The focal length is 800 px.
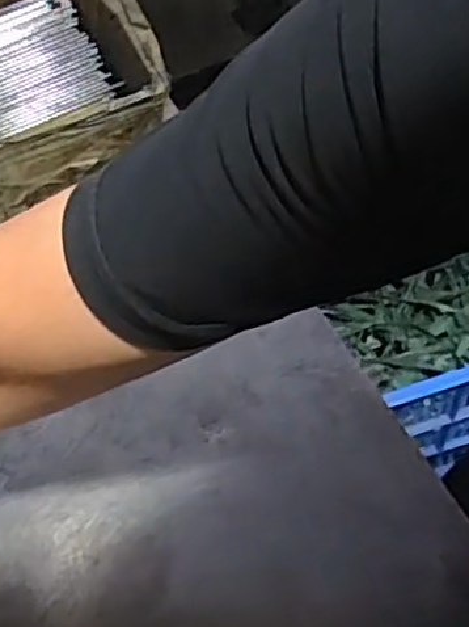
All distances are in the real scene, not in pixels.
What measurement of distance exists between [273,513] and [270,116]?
0.240m

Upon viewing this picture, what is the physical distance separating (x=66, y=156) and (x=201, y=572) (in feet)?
0.835

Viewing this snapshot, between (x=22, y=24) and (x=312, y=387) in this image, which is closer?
(x=312, y=387)

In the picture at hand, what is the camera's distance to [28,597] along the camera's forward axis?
38.2 centimetres

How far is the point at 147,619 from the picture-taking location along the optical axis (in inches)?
14.89

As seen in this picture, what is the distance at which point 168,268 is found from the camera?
25.3 cm

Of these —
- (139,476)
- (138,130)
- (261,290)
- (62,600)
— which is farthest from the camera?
(138,130)

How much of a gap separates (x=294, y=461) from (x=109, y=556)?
107 millimetres

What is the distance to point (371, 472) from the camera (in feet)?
1.398

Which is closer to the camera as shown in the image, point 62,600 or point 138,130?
point 62,600

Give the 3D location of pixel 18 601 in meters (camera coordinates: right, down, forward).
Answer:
(-0.104, 0.138, 0.381)

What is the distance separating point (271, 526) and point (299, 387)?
0.267 feet

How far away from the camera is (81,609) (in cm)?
38.0

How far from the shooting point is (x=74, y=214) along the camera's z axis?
0.878 feet

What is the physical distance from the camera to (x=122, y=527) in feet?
1.326

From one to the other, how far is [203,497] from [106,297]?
7.25 inches

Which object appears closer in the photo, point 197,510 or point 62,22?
point 197,510

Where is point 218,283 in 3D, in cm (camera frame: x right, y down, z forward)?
(-0.6, -1.0, 25.8)

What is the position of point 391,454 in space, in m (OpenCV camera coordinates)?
(0.082, 0.074, 0.433)

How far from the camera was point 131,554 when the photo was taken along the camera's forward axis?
0.396m

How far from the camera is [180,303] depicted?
0.261 metres

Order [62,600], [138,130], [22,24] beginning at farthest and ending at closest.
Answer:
[22,24]
[138,130]
[62,600]

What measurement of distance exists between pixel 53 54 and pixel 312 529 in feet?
1.171
